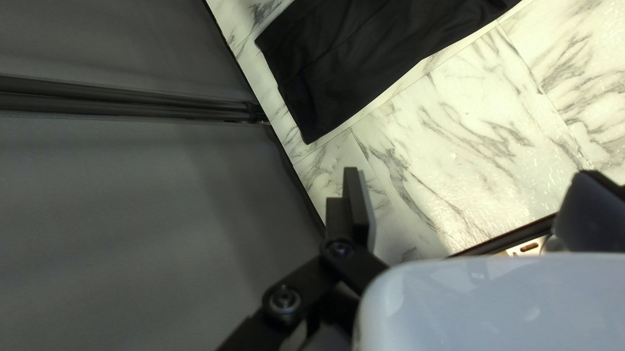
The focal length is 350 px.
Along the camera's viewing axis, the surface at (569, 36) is 53 centimeters out.
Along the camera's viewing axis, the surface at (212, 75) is 75 centimeters out.
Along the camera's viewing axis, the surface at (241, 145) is 72 centimeters out.
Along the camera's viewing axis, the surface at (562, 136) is 55 centimeters out.
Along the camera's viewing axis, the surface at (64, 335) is 35 centimeters out.
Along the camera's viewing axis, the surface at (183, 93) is 65 centimeters out.
